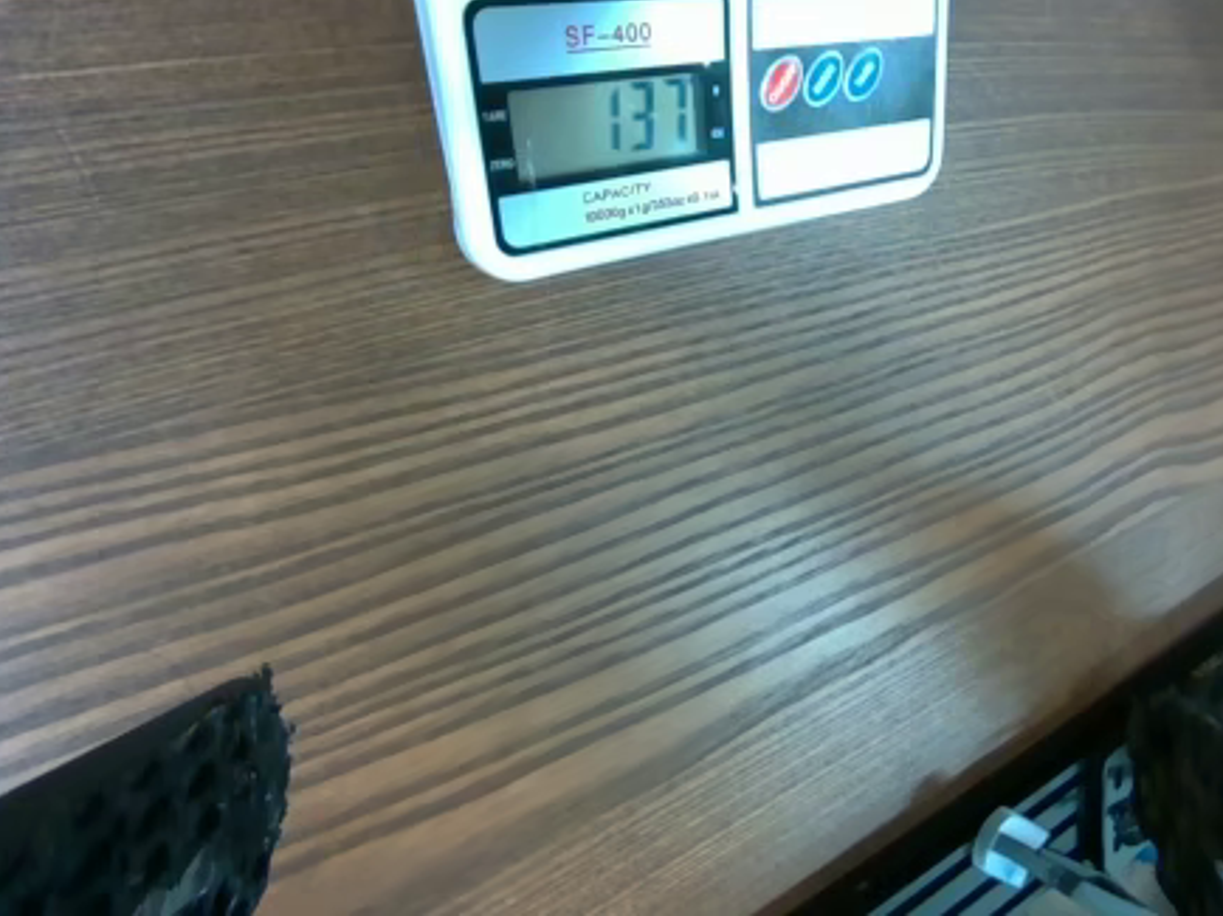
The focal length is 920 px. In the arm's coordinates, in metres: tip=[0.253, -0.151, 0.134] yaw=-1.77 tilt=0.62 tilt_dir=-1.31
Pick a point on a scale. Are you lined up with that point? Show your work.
Scale: at (688, 52)
Spot straight below the gripper: (392, 447)
Offset right in the picture ~ 0.070 m
Offset up in the picture ~ 0.094 m
Picture right, in the arm's axes = (cos(yaw), sin(yaw)) = (cos(-1.77), sin(-1.77)) = (-0.198, -0.980)
Picture up, in the arm's axes = (-sin(yaw), cos(yaw)) = (0.980, -0.198)
Move = offset right * picture right + offset up * picture up = 0.070 * (-0.198, -0.980) + 0.094 * (0.980, -0.198) = (0.078, -0.087) m
Goal = tip + move = (0.253, -0.151) + (0.078, -0.087) = (0.331, -0.238) m
Distance to move = sqrt(0.078**2 + (-0.087)**2) = 0.117 m
Lined up (within 0.02 m)? 0.117 >= 0.02, so no
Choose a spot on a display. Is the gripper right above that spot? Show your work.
Display: at (601, 125)
Spot straight below the gripper: (392, 447)
Offset right in the picture ~ 0.047 m
Offset up in the picture ~ 0.075 m
Picture right, in the arm's axes = (cos(yaw), sin(yaw)) = (cos(-1.77), sin(-1.77)) = (-0.198, -0.980)
Picture up, in the arm's axes = (-sin(yaw), cos(yaw)) = (0.980, -0.198)
Move = offset right * picture right + offset up * picture up = 0.047 * (-0.198, -0.980) + 0.075 * (0.980, -0.198) = (0.064, -0.061) m
Goal = tip + move = (0.253, -0.151) + (0.064, -0.061) = (0.317, -0.212) m
Distance to move = sqrt(0.064**2 + (-0.061)**2) = 0.088 m
Lined up (within 0.02 m)? 0.088 >= 0.02, so no
